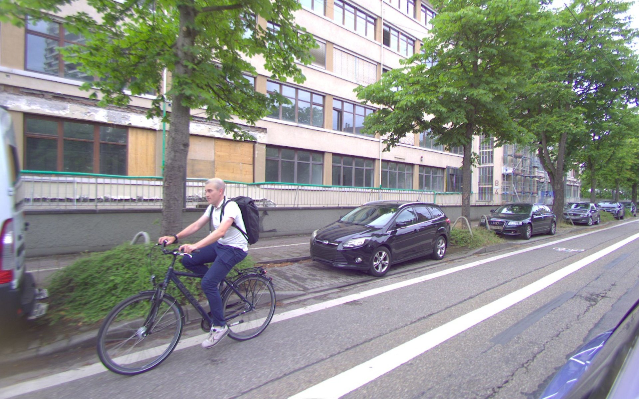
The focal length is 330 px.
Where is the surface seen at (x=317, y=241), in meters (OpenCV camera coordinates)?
(0.04, 0.97, 7.24)

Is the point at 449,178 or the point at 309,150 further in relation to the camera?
the point at 449,178

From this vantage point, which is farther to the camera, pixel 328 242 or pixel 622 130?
pixel 622 130

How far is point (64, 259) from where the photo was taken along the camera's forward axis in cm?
708

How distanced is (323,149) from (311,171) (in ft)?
5.95

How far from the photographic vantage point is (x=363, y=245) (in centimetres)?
673

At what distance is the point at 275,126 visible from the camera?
2161 centimetres

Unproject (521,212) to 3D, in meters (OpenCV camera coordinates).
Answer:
(8.54, 0.67, 13.70)

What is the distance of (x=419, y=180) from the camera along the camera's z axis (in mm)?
38569

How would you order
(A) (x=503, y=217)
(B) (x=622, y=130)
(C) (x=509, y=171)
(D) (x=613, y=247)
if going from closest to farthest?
(D) (x=613, y=247) < (A) (x=503, y=217) < (B) (x=622, y=130) < (C) (x=509, y=171)

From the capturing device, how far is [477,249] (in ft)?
32.5

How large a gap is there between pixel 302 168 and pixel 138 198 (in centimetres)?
1335

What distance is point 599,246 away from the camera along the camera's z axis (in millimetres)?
10650

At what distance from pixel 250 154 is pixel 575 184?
76.8m

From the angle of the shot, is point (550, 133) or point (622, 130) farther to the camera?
point (622, 130)

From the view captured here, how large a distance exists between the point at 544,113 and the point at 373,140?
13156 millimetres

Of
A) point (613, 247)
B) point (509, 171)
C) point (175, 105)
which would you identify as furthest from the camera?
point (509, 171)

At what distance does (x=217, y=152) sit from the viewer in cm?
1935

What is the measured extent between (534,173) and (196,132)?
146 feet

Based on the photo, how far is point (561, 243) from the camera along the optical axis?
37.9 feet

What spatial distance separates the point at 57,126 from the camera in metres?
14.6

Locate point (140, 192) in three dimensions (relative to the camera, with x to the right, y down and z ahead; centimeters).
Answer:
(-871, -17, 1653)

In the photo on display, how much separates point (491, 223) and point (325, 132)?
1395 centimetres
